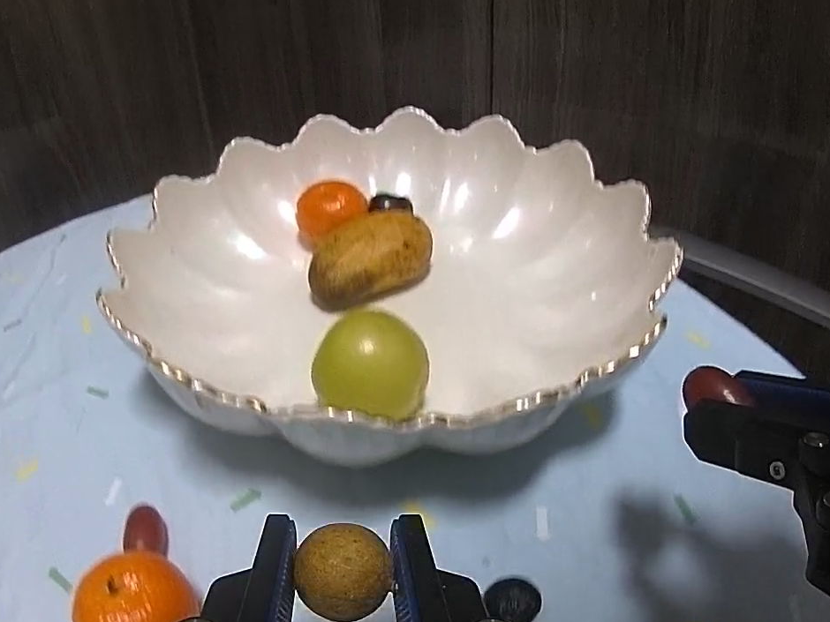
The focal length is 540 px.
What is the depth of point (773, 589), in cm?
15.8
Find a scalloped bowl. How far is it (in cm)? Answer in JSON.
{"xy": [542, 288], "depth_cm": 28.7}
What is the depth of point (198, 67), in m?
0.589
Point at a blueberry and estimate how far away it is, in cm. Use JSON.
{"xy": [513, 600], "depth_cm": 17.0}
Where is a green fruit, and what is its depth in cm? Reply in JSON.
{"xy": [371, 361], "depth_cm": 20.7}
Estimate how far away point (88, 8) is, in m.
0.424
